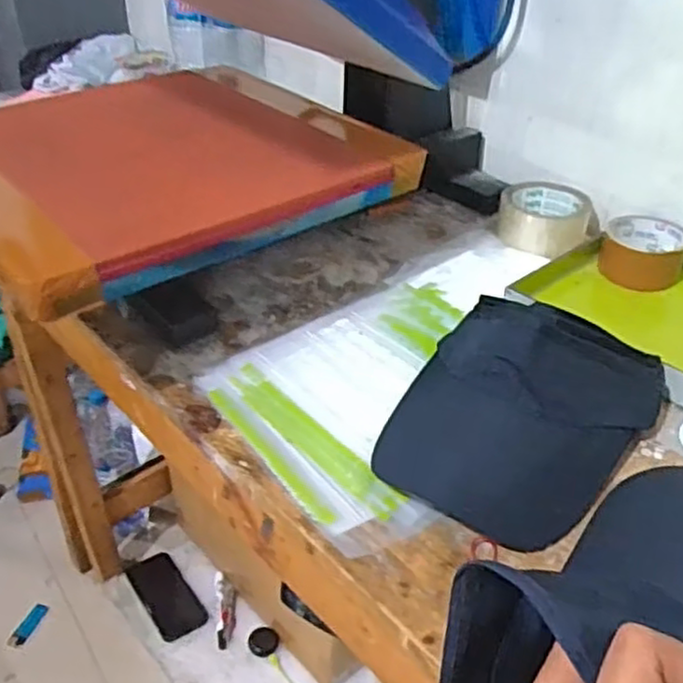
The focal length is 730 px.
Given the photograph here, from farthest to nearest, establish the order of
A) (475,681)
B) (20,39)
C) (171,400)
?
1. (20,39)
2. (171,400)
3. (475,681)

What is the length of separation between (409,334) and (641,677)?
0.44 meters

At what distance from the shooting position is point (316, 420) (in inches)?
23.40

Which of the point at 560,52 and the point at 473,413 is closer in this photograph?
the point at 473,413

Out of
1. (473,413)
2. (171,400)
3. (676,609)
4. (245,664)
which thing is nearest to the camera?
(676,609)

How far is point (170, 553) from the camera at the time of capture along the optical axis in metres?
1.31

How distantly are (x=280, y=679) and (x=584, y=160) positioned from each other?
0.88 meters

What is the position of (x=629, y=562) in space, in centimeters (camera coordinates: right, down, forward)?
(14.1, 10.8, 35.7)

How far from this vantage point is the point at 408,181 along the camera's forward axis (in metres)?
0.68

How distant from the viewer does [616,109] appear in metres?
0.77

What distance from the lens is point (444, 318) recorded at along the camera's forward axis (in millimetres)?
712

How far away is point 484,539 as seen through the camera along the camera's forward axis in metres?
0.50

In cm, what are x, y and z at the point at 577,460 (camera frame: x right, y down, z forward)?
(17.4, 8.8, 54.0)

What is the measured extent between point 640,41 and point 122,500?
1045mm

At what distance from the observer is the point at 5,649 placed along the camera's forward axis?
1.22 m

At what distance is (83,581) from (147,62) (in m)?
0.95

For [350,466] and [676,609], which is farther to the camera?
[350,466]

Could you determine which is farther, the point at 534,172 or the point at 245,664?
the point at 245,664

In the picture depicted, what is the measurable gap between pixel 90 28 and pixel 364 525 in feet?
4.18

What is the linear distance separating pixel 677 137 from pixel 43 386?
2.925 feet

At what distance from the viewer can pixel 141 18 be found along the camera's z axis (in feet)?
4.71

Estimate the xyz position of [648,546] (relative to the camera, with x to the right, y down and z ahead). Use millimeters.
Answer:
(154, 102, 365)

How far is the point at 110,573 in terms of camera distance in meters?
1.29
